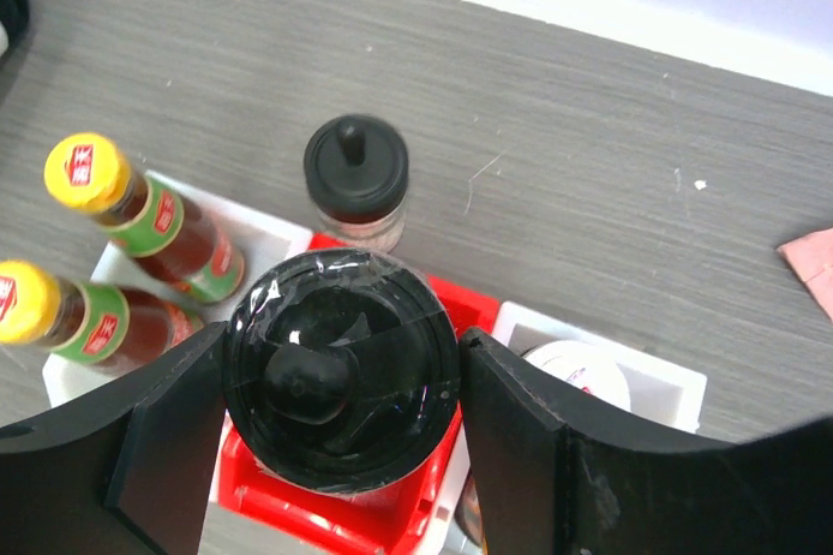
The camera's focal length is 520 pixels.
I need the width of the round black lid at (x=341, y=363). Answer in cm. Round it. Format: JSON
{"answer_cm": 6}
